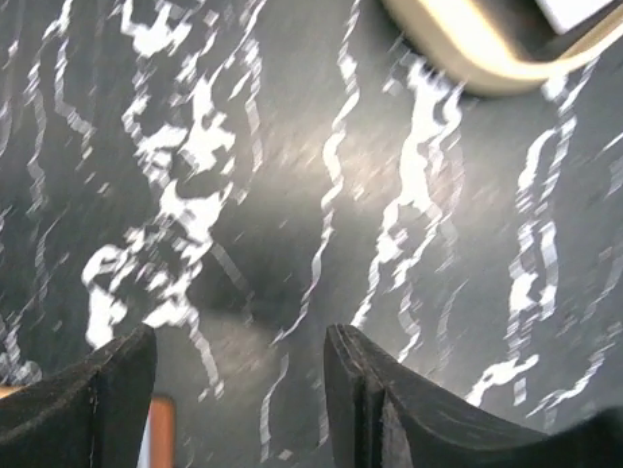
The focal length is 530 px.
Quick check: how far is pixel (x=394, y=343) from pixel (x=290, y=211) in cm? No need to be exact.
Approx. 8 centimeters.
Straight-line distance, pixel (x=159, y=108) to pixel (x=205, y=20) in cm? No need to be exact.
Approx. 4 centimeters.
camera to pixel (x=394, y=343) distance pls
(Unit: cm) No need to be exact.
Approx. 25 centimeters.
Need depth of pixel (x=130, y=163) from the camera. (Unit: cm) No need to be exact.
Approx. 25 centimeters.
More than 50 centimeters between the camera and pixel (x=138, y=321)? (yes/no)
No.
